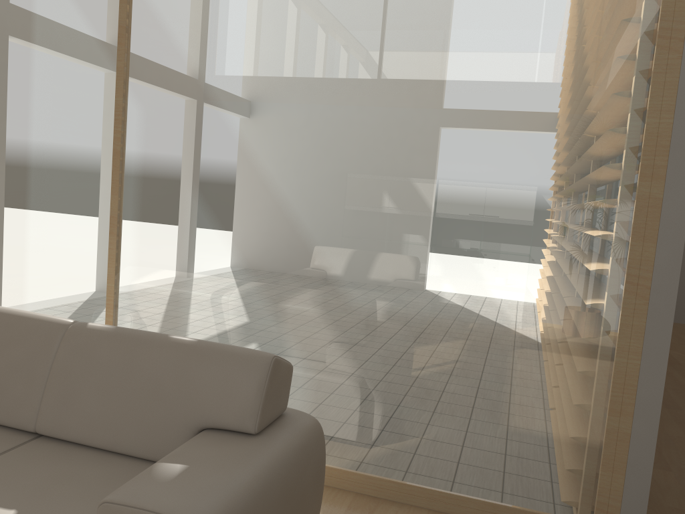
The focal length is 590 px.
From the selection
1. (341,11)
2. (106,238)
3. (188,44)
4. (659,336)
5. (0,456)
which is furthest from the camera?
(106,238)

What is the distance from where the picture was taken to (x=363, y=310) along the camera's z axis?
2.83 m

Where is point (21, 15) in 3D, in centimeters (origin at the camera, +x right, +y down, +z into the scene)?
(-180, -136, 333)

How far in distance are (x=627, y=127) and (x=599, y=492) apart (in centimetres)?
156

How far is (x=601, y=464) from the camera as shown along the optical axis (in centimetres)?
257

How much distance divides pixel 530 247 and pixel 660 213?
1.73ft

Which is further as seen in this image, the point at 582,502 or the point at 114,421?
the point at 582,502

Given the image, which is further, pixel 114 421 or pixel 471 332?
pixel 471 332

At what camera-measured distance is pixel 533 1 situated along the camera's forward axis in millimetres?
2517

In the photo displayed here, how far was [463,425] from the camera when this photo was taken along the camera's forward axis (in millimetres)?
2733

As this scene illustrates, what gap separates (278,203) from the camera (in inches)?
115

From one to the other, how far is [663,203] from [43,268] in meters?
3.20

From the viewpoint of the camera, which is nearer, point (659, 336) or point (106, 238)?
point (659, 336)

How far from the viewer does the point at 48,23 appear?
10.8ft

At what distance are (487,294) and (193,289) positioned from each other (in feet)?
4.91

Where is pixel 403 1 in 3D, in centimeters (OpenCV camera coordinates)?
(28, -115, 268)

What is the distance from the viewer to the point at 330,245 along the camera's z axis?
2.86m

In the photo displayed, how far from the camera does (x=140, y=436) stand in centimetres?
214

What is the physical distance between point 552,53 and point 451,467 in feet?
6.22

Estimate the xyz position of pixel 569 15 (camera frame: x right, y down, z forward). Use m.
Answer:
(0.95, -1.01, 2.48)

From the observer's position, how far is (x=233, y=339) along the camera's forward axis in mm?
3051

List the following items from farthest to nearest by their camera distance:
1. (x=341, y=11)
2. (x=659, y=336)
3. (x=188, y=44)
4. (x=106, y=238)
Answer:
(x=106, y=238) → (x=188, y=44) → (x=341, y=11) → (x=659, y=336)

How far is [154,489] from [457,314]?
1.53 m
